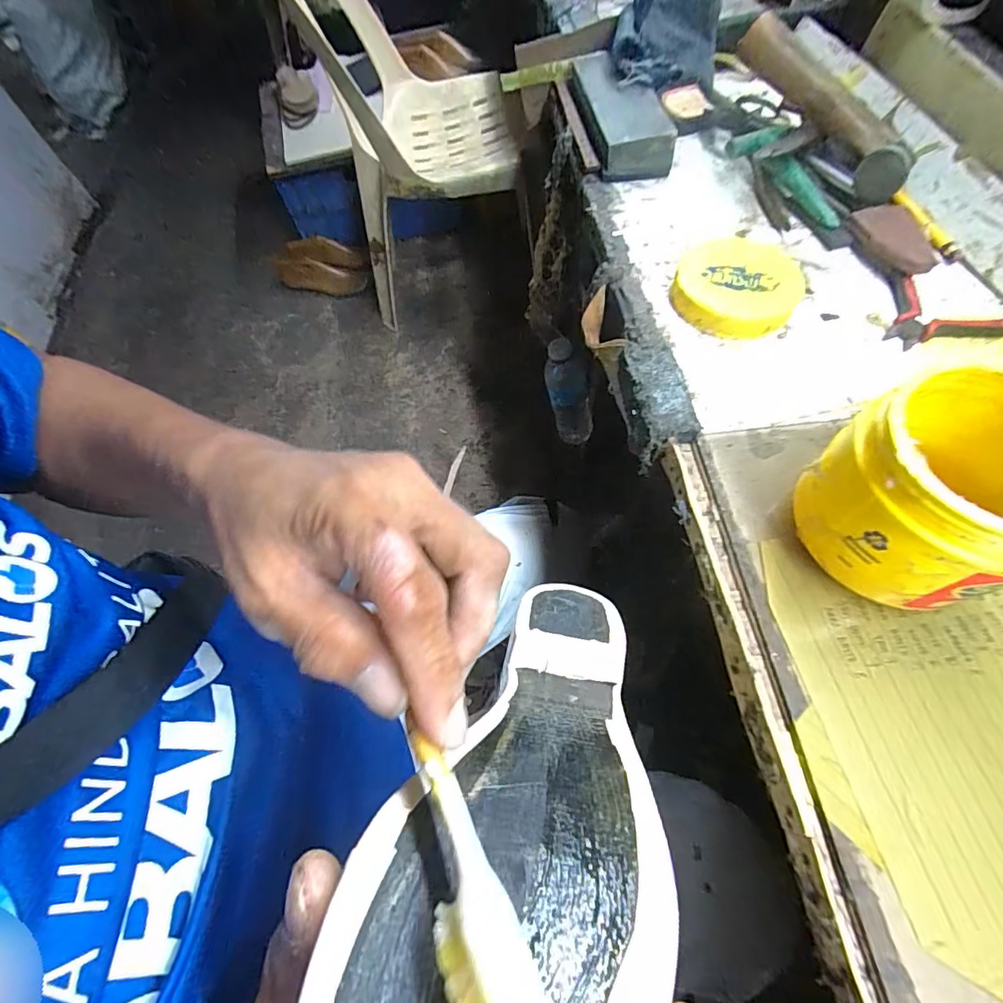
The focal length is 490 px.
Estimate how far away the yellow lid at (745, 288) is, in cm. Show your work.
Edges: (670, 288), (806, 288)
True size ≈ 10.3 cm
Size in the image = 806 - 670 = 136 px
Depth = focal length × true size / size in the image = 490 × 10.3 / 136 = 37.1 cm
